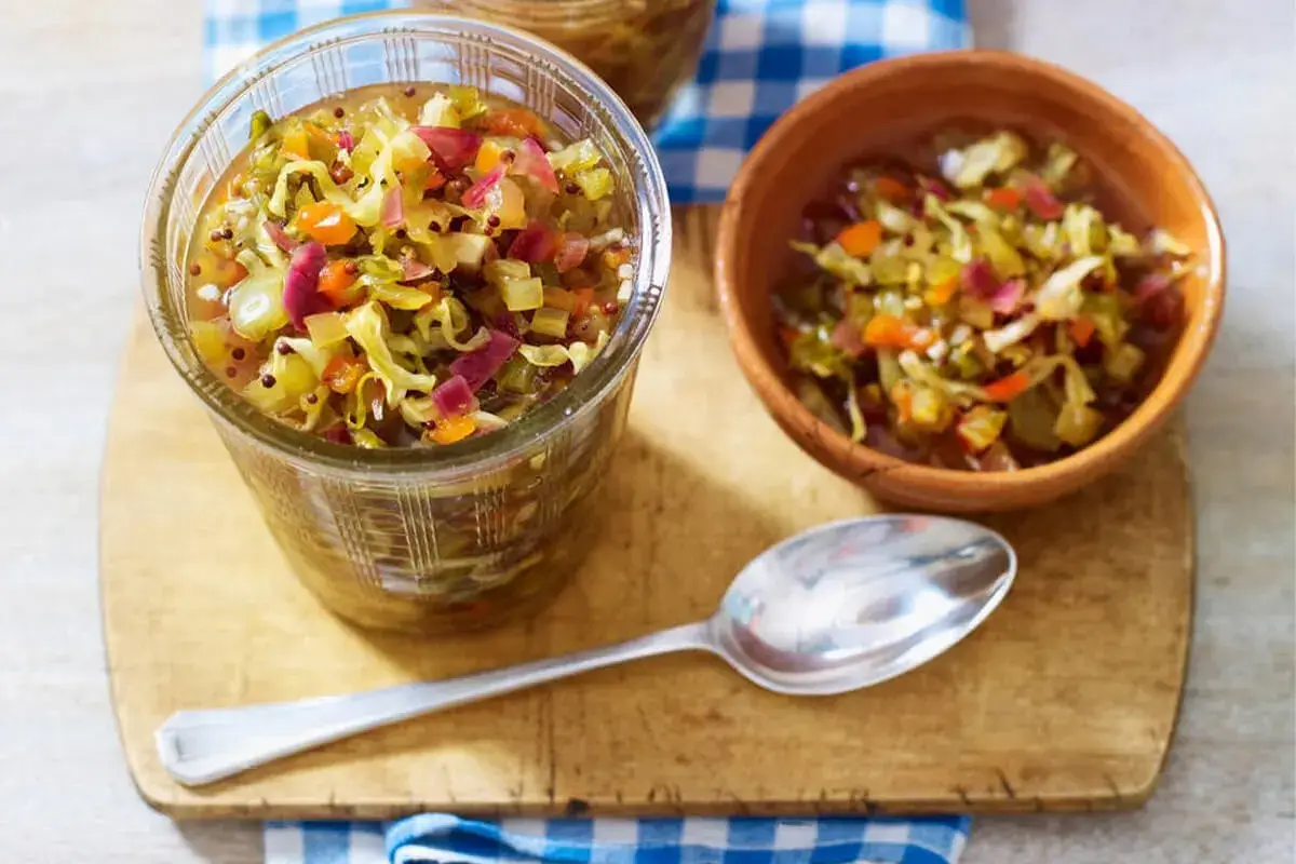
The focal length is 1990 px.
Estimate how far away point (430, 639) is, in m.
0.417
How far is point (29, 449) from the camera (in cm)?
44.7
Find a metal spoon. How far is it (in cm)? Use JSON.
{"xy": [759, 631], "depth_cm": 41.6}
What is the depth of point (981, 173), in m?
0.449
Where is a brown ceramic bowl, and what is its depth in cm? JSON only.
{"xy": [899, 132], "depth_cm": 45.6}
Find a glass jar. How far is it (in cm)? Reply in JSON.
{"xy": [447, 494], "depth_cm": 35.7}
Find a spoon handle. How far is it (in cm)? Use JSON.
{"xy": [368, 712], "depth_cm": 40.5}
